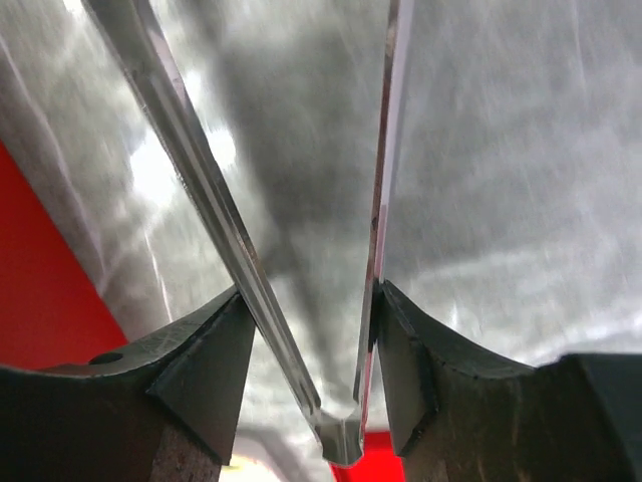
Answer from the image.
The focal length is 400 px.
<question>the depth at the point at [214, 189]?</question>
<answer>About 122 millimeters from the camera.</answer>
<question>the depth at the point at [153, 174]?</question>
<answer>125 millimeters from the camera.</answer>
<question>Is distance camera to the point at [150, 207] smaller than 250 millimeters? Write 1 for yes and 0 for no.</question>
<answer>1</answer>
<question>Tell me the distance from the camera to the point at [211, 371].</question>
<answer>The depth is 93 millimeters.</answer>
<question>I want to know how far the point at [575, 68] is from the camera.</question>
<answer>Around 104 millimeters.</answer>
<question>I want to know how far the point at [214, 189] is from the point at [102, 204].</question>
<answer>42 millimeters or so.</answer>
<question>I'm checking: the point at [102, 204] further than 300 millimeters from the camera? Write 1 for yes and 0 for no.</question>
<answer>0</answer>
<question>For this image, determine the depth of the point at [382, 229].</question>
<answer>About 138 millimeters.</answer>
